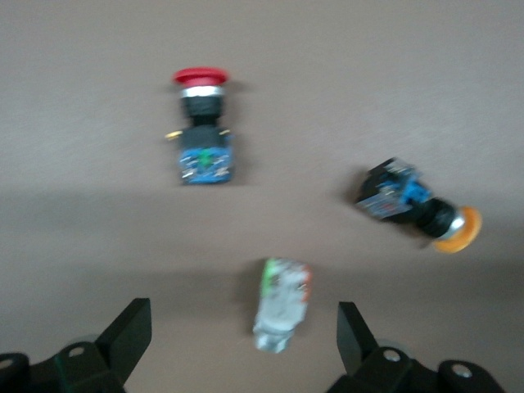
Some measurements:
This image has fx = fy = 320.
### Does this frame include the red-capped button? Format: JSON
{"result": true}

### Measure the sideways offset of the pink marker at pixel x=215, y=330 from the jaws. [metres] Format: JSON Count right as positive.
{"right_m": null}

